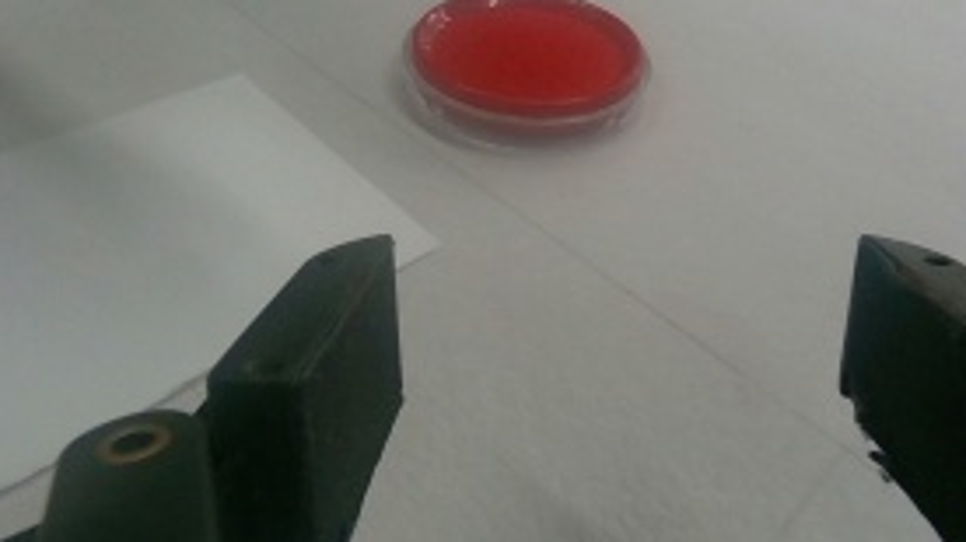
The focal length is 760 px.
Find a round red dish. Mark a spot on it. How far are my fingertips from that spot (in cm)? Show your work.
Where the fingertips would meet: at (615, 291), depth ≈ 11.2 cm
Round red dish: at (526, 64), depth ≈ 24.1 cm
Ahead = object depth − fingertip depth = 24.1 − 11.2 = 12.9 cm
Right of the fingertips ≈ -1.8 cm
Down from the fingertips ≈ -6.4 cm
Distance = √(ahead² + right² + down²) = √(12.9² + (-1.8)² + (-6.4)²) = 14.5 cm
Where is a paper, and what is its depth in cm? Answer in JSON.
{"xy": [43, 281], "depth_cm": 17.4}
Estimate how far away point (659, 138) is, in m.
0.24
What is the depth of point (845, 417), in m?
0.17
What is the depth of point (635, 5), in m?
0.30
